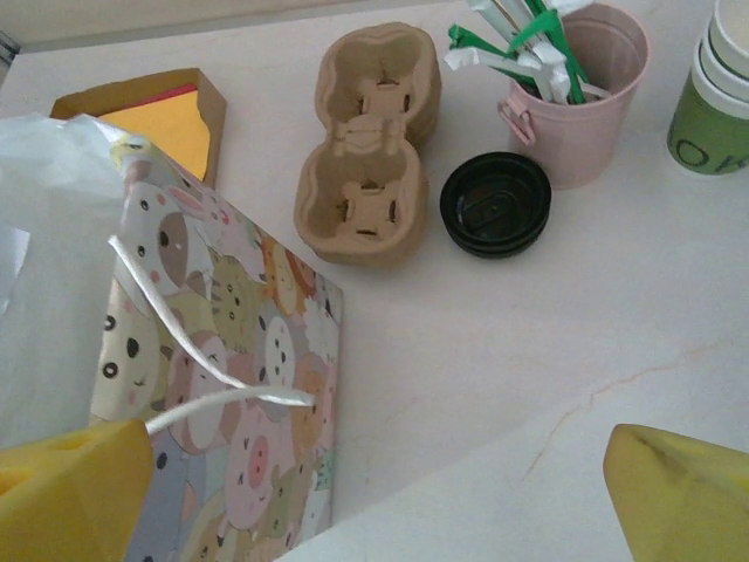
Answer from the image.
A tray lid slides in from the camera's right side. Which is hidden last: the takeout coffee or the black round lid? Answer: The black round lid
Flicking between left and right images of a stereo camera here, which would appear to jump more: the white handle or the black round lid? Answer: The white handle
Moving at the same steady speed straight from the camera, which could the gripper reach first, the white handle or the takeout coffee? Answer: The white handle
A list of the two items meant to run from right to left was accidentally written left to right. Which item heads that mistaken list, the takeout coffee or the black round lid? Answer: The black round lid
